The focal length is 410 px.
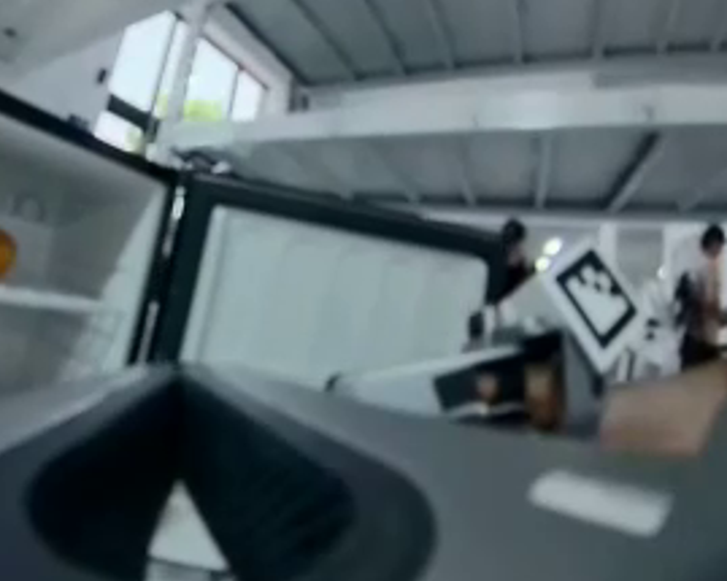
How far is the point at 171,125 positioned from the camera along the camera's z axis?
819mm

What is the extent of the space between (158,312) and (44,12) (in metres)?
3.448

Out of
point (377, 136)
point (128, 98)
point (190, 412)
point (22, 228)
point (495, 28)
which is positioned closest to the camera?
point (190, 412)

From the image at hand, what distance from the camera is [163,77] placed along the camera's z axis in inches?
154.38

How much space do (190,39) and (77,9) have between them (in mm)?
2368

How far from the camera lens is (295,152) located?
0.815m

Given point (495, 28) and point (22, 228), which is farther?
point (495, 28)

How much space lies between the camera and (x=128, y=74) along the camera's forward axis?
3.484 m

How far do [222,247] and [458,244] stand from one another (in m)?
0.283

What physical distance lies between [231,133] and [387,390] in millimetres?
704

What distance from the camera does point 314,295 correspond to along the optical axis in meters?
0.471

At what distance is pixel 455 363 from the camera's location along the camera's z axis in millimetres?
228

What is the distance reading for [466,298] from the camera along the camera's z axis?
1.766 feet

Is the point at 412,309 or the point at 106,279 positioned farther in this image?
the point at 412,309

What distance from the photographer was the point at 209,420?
104 mm

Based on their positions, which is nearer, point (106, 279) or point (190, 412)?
point (190, 412)

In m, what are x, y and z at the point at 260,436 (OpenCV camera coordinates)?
(-0.020, 0.032, 0.089)

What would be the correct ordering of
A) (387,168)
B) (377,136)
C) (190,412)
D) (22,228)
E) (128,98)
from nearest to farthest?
(190,412)
(22,228)
(377,136)
(387,168)
(128,98)

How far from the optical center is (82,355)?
0.427 m

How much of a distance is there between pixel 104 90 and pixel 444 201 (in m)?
4.063

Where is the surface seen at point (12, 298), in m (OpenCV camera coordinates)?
(-0.305, 0.029, 0.283)

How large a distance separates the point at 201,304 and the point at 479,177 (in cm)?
75.2

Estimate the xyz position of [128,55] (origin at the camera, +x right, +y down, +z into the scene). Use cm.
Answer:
(-240.7, -254.0, 340.7)
